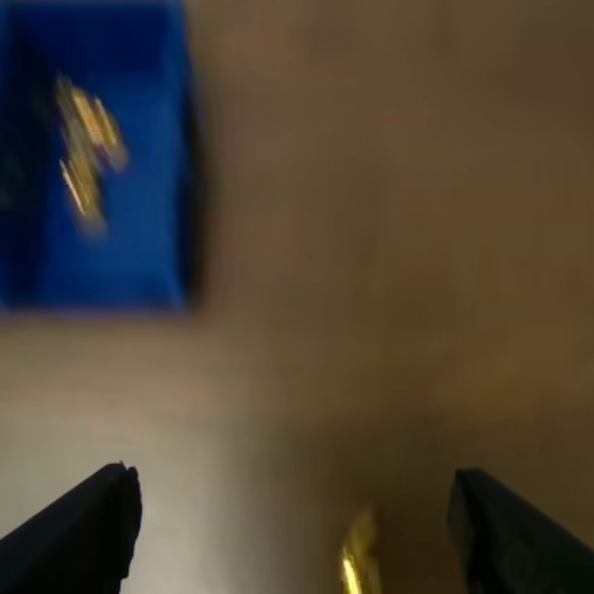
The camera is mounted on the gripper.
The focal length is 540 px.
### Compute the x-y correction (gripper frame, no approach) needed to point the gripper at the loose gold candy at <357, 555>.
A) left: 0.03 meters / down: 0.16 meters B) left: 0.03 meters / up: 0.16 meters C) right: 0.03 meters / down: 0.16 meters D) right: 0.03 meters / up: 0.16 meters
C)

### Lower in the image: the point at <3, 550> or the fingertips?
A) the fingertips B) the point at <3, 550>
B)

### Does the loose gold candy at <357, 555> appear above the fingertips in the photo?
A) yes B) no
B)

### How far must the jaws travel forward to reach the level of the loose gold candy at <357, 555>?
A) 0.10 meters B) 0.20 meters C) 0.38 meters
A)

